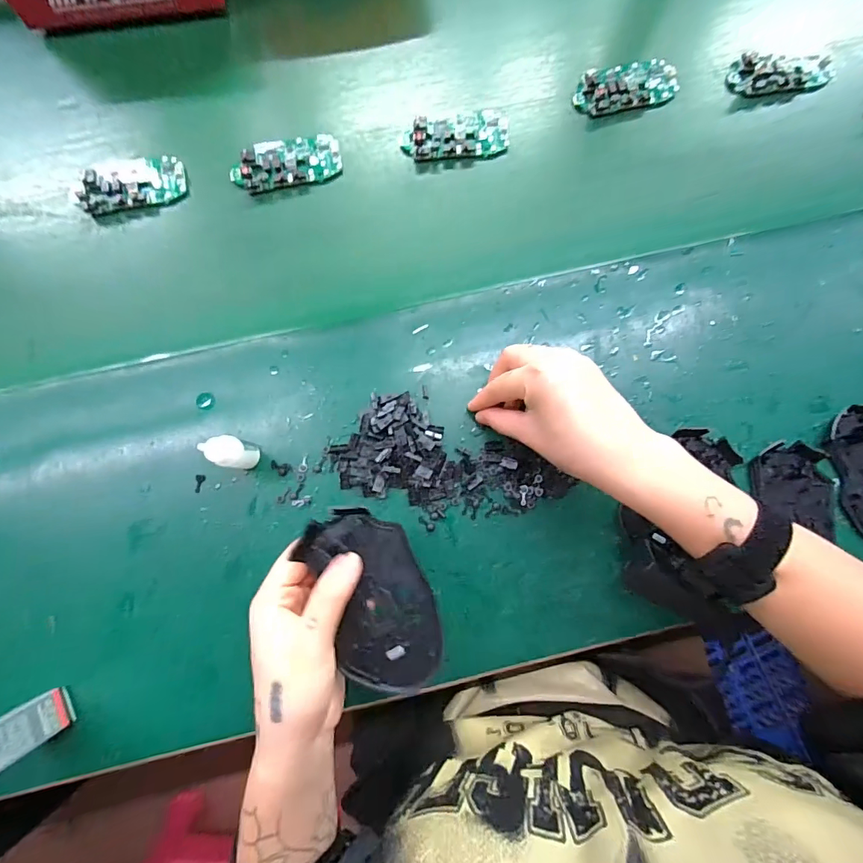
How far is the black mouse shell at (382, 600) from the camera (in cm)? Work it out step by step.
Opposite edges: (333, 510), (412, 692)
Actual size: about 12.4 cm
Size in pixels = sqrt((412 - 333)^2 + (692 - 510)^2) = 198 px
Focal length: about 440 px
Depth = focal length * actual size / size in pixels = 440 * 12.4 / 198 = 27.6 cm
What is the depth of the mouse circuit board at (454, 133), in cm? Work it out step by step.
Opposite edges: (401, 139), (508, 133)
Actual size: about 9.9 cm
Size in pixels = sqrt((508 - 401)^2 + (139 - 133)^2) = 107 px
Depth = focal length * actual size / size in pixels = 440 * 9.9 / 107 = 40.7 cm
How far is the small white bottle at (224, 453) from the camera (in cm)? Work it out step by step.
Opposite edges: (201, 442), (255, 468)
Actual size: about 4.3 cm
Size in pixels = sqrt((255 - 201)^2 + (468 - 442)^2) = 60 px
Depth = focal length * actual size / size in pixels = 440 * 4.3 / 60 = 31.5 cm
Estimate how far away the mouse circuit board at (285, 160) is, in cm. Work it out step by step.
Opposite edges: (229, 173), (341, 155)
Actual size: about 10.3 cm
Size in pixels = sqrt((341 - 229)^2 + (173 - 155)^2) = 113 px
Depth = focal length * actual size / size in pixels = 440 * 10.3 / 113 = 40.1 cm
